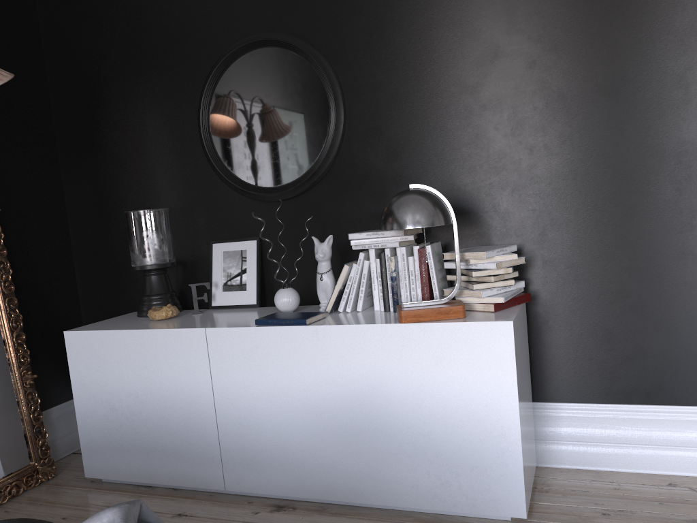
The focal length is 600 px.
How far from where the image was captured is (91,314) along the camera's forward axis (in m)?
4.08

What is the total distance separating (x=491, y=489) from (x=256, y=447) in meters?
1.13

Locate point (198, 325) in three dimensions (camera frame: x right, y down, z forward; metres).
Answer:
(-0.76, 0.27, 3.06)

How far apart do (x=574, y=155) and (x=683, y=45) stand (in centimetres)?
63

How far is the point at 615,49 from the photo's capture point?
9.01 feet

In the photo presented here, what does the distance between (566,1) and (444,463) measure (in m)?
2.17

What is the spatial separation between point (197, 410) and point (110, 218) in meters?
1.57

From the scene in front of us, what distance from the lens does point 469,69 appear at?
2.99 metres

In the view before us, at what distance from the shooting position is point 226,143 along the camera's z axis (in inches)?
138

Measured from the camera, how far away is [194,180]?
3.65 metres

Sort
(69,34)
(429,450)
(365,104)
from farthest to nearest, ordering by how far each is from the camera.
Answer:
(69,34) > (365,104) > (429,450)

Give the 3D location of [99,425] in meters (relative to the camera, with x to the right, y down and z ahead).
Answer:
(-1.37, 0.83, 3.31)

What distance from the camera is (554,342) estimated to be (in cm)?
301

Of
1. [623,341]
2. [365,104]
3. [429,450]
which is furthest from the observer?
[365,104]

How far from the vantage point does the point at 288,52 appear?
10.8 ft

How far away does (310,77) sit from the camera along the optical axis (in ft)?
10.7

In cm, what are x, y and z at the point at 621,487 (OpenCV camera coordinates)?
(126, 99, 278)

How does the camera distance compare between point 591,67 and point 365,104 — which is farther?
point 365,104

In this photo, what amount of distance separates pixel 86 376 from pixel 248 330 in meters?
1.07

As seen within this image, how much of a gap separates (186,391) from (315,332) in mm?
805

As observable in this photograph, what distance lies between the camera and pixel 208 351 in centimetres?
298

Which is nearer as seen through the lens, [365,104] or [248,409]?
[248,409]

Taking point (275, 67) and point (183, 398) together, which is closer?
point (183, 398)
